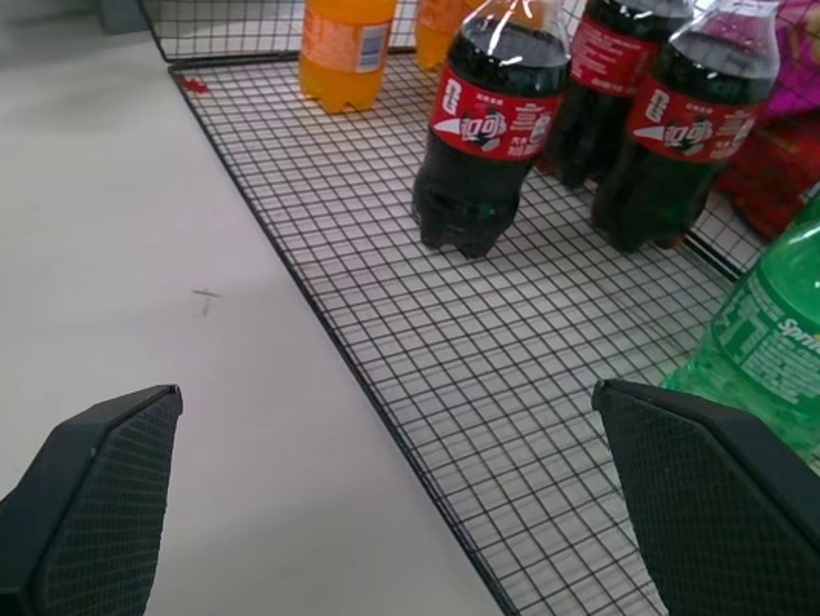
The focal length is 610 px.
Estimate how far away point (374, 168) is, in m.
0.40
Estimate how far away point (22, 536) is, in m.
0.06
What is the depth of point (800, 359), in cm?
20.4
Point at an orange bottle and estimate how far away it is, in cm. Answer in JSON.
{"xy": [346, 31], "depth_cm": 39.2}
